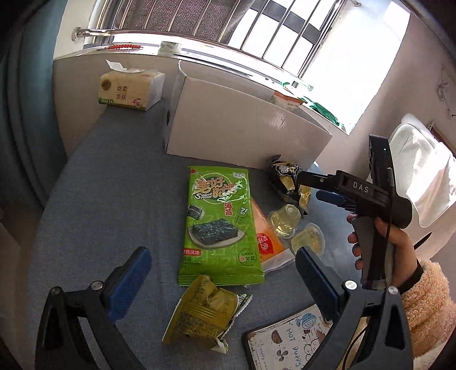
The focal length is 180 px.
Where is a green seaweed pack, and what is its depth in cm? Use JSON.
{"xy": [221, 246], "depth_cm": 15.7}
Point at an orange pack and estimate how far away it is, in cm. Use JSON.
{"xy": [270, 246], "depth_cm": 18.8}
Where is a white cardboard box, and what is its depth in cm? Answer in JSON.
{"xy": [217, 122], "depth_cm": 22.2}
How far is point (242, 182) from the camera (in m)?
0.21
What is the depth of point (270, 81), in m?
0.70
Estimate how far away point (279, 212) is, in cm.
22.9
